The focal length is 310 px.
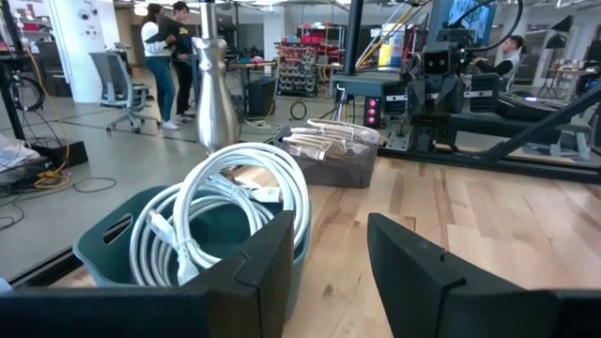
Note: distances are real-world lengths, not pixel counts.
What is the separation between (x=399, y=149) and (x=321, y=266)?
31.4 centimetres

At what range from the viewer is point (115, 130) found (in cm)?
318.1

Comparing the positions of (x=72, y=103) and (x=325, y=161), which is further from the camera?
(x=72, y=103)

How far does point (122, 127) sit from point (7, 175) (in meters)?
1.277

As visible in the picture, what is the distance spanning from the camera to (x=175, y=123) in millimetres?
3274

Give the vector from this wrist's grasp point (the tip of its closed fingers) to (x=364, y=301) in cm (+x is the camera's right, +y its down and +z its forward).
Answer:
(4.3, 9.4, 15.3)

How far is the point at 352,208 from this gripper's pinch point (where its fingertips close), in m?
0.285

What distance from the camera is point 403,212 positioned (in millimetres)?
375

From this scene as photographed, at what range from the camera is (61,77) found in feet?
11.999

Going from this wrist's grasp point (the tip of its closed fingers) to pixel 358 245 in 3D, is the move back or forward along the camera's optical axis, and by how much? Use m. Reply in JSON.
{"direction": "forward", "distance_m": 0.217}

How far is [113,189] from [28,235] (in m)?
0.530

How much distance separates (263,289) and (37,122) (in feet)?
12.556

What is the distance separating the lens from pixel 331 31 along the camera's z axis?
12.066 ft

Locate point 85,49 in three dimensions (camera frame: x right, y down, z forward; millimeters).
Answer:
(-2551, -1438, 3531)

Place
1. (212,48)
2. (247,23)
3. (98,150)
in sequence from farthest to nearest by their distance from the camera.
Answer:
1. (247,23)
2. (98,150)
3. (212,48)

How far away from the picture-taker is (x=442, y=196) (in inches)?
15.87

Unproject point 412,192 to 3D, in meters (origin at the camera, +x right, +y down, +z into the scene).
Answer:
(0.150, 0.028, 0.416)

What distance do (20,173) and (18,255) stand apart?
3.185 feet

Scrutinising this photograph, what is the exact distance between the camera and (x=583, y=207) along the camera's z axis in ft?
1.215

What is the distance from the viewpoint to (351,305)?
0.259m

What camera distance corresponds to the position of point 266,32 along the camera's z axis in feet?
12.529

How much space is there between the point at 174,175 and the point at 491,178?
2.209 m

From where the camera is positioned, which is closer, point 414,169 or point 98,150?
point 414,169

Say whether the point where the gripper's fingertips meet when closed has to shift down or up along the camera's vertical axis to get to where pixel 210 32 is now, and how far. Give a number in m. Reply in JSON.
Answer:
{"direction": "up", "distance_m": 0.186}

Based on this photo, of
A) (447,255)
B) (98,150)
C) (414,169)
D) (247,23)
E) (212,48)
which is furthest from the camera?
(247,23)

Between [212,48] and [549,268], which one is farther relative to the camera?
[212,48]

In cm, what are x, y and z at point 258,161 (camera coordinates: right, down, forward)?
(-4.4, -1.0, 30.5)
